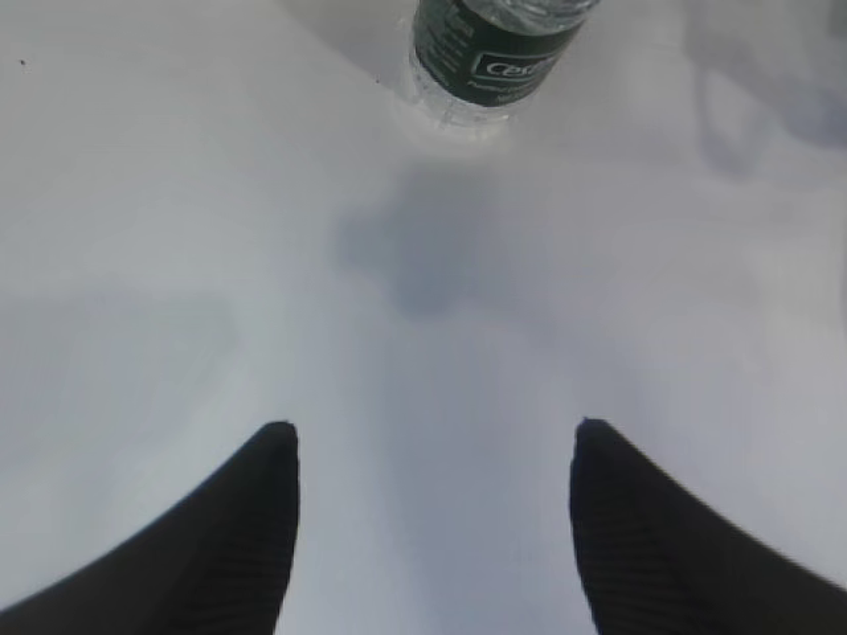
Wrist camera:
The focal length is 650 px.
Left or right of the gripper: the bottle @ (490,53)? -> right
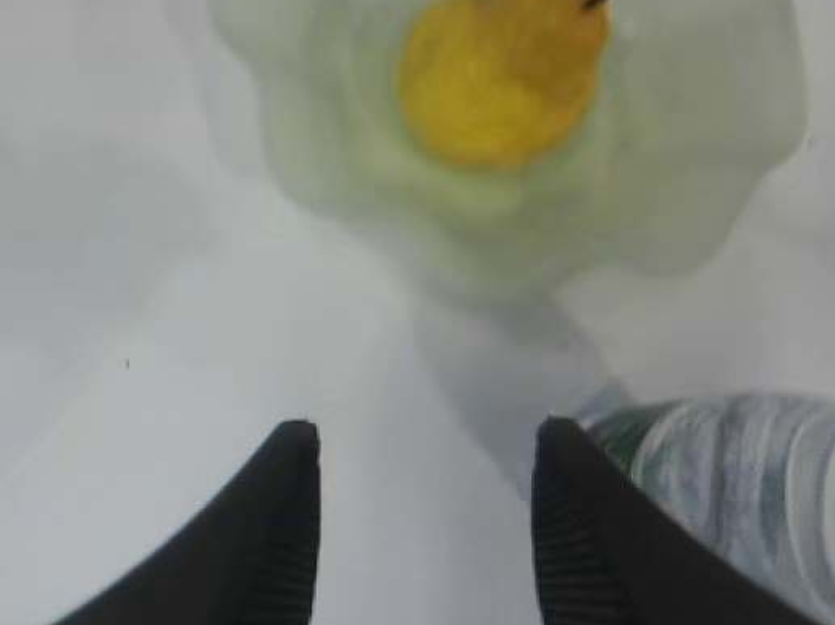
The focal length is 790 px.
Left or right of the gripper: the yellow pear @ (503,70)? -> right
